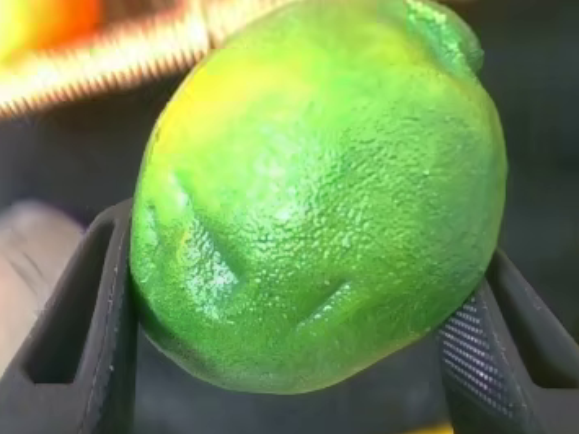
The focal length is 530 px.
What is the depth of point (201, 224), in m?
0.09
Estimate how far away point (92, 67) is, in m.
0.16
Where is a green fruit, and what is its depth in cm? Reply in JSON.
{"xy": [320, 198], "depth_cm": 8.1}
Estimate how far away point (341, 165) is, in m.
0.08
